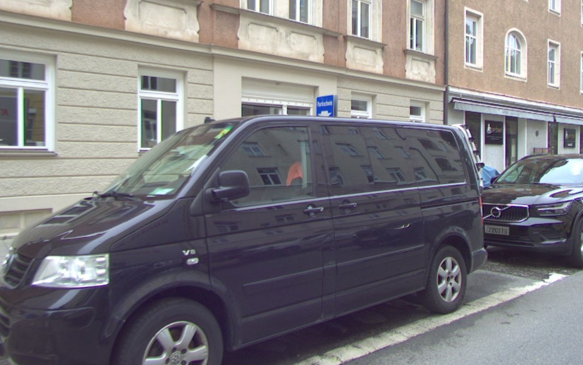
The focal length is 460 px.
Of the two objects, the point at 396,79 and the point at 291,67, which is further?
the point at 396,79

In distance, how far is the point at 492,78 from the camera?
59.2ft

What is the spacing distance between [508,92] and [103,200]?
18480 mm

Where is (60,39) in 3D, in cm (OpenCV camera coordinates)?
(-430, -255, 839)

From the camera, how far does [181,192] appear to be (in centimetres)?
298

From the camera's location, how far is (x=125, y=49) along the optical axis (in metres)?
9.14

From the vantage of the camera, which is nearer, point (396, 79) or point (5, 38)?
point (5, 38)

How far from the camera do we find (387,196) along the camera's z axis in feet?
13.6

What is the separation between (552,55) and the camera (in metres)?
21.3

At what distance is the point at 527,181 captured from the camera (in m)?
7.56

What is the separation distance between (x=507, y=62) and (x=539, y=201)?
14.1m

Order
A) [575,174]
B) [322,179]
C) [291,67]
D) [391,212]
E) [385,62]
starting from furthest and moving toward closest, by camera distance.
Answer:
[385,62]
[291,67]
[575,174]
[391,212]
[322,179]

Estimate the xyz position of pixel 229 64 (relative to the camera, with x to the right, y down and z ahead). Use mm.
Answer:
(-1450, -2644, 10609)

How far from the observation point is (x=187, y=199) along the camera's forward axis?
2940 mm

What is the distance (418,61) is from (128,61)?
9.64 meters

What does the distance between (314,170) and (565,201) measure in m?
4.67

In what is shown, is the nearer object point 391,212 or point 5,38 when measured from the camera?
point 391,212

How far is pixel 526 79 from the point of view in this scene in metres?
19.7

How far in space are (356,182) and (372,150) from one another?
334 mm

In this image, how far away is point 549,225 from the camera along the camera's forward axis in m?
6.40

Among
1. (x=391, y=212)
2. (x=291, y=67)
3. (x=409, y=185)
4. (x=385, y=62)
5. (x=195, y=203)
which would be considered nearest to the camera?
(x=195, y=203)

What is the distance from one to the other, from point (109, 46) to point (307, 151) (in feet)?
22.4

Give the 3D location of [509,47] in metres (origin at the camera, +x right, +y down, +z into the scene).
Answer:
(9.24, -5.52, 19.35)
